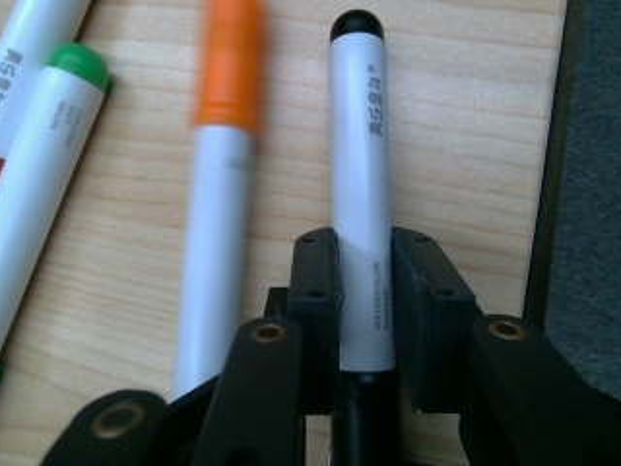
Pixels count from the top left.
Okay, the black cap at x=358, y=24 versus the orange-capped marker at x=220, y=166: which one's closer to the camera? The black cap sits closer.
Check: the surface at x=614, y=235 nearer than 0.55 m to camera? no
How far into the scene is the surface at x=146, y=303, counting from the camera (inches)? Looks like 4.7 in.
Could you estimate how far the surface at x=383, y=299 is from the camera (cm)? Roughly 8.4 cm from the viewpoint.
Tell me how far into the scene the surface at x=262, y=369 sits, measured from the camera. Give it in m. 0.061 m from the camera.
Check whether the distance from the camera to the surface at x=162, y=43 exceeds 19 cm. no
